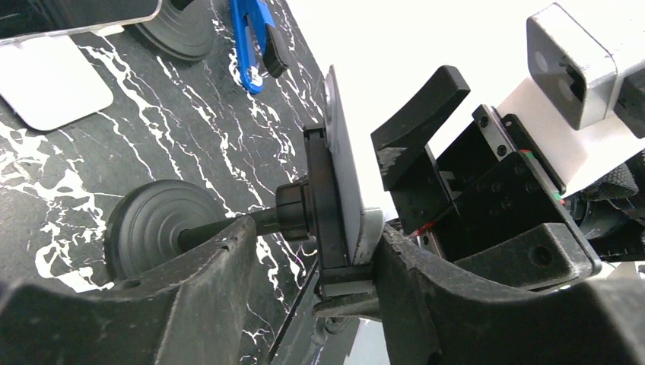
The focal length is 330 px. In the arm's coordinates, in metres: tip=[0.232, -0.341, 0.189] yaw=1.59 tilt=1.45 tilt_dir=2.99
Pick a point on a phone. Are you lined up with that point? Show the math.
Phone: pixel (32, 18)
Where the gripper would land, going straight down: (310, 224)
Error right in the picture ≈ -0.107 m
Error up in the picture ≈ 0.108 m
Picture right, in the arm's axes = (cos(yaw), sin(yaw)) = (cos(1.59), sin(1.59)) = (-0.019, 1.000)
Picture up, in the arm's axes = (-sin(yaw), cos(yaw)) = (-1.000, -0.019)
Move = error right × picture right + error up × picture up = -0.107 × (-0.019, 1.000) + 0.108 × (-1.000, -0.019) = (-0.106, -0.109) m
Goal = tip + move = (0.232, -0.341) + (-0.106, -0.109) = (0.126, -0.450) m
Distance to move = √((-0.106)² + (-0.109)²) = 0.152 m
Lined up (within 0.02 m)? 0.152 ≥ 0.02, so no
